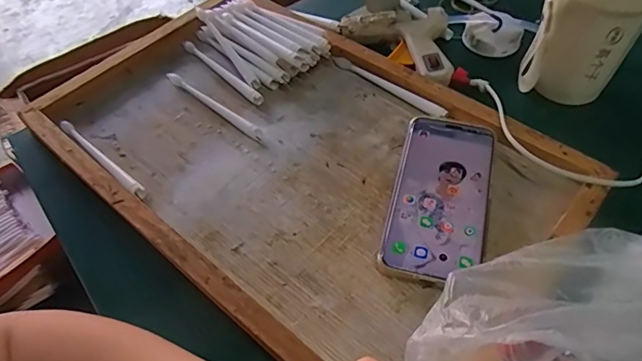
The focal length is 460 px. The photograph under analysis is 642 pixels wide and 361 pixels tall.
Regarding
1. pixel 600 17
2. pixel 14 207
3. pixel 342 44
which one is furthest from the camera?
pixel 14 207

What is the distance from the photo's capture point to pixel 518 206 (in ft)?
1.309

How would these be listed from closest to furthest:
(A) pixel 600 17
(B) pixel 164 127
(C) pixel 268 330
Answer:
(C) pixel 268 330, (A) pixel 600 17, (B) pixel 164 127

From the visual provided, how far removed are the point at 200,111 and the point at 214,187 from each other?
0.104 m

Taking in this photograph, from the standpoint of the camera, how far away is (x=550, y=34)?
43.5 cm

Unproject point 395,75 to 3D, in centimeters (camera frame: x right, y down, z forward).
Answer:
(7.7, -10.9, 48.4)

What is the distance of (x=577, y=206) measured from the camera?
0.373 metres

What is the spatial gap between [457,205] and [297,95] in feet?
0.679

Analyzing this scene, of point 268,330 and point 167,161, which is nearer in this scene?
point 268,330

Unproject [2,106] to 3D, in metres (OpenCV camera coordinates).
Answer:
(-0.786, -0.183, 1.153)

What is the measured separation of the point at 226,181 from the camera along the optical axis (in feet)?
1.382

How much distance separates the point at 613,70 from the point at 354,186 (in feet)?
0.898

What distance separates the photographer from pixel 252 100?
48.3 centimetres

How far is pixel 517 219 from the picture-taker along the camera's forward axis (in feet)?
1.274

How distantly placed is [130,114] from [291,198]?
0.683ft

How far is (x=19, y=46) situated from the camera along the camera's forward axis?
72.53 inches

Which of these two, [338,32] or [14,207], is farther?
[14,207]

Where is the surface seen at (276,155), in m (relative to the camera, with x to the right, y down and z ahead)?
(-0.043, -0.024, 0.443)

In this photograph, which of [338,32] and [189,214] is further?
[338,32]

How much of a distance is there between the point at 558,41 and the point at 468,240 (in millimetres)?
219

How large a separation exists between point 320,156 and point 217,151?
9.9 cm

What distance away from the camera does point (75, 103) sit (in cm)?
49.0

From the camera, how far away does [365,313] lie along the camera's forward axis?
342 mm
